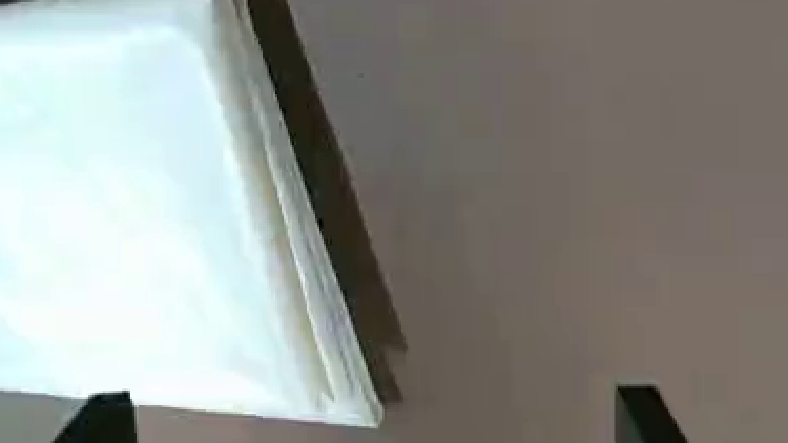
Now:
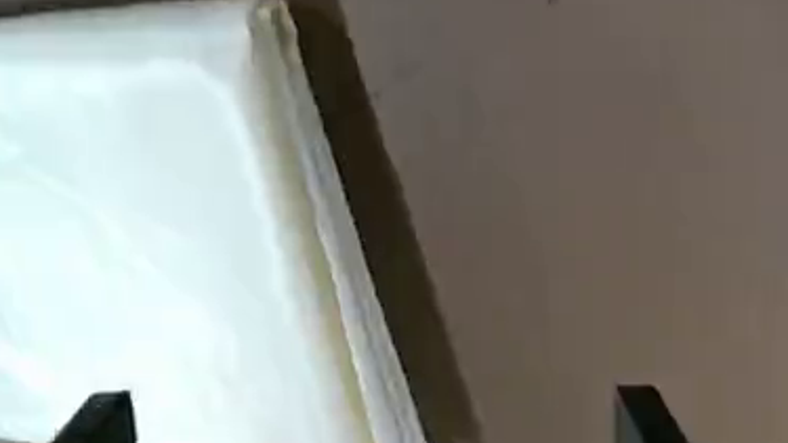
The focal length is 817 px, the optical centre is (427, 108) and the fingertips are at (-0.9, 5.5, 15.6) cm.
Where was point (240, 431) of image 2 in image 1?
[210, 356]
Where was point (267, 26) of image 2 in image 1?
out of view
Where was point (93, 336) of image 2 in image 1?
[84, 281]
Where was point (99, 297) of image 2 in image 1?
[89, 245]
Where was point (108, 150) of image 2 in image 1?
[96, 111]
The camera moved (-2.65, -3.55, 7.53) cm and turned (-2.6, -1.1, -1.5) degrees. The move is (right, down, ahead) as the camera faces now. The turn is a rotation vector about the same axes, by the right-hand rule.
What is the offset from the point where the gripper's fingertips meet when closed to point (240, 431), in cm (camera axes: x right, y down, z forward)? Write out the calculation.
Match in image 1: (210, 356)
Lens distortion: small
With the camera's turn undone = (210, 356) rotated by (2.6, 1.1, 1.5) degrees = (223, 309)
Shift in y = 309 - 431 = -122 px
Pixels from centre = 309 - 108 = 201 px
Depth = (focal length · move down - pixels from centre · move ahead) / shift = (817 · (-3.55) - 201 · 7.53) / (-122) = (-2900.35 - 1513.53) / (-122) = -4413.88 / (-122) = 36.2 cm
Right of the camera = (x - centre x) · depth / focal length = (240 - 427) · 36.2 / 817 = -8.3 cm
Down from the camera = (y - centre y) · depth / focal length = (431 - 108) · 36.2 / 817 = 14.3 cm
Offset = (right, down, depth) - fingertips = (-8.3, 14.3, 36.2) - (-0.9, 5.5, 15.6) = (-7.4, 8.8, 20.6) cm
Between the fingers? no
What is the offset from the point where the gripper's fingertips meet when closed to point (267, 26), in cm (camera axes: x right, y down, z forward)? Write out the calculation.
Match in image 1: out of view, so can't triangulate
Depth ≈ 24.2 cm
Right of the camera = (x - centre x) · depth / focal length = (267 - 427) · 24.2 / 817 = -4.7 cm
Down from the camera = (y - centre y) · depth / focal length = (26 - 108) · 24.2 / 817 = -2.4 cm
Offset = (right, down, depth) - fingertips = (-4.7, -2.4, 24.2) - (-0.9, 5.5, 15.6) = (-3.8, -7.9, 8.6) cm
Between the fingers? no
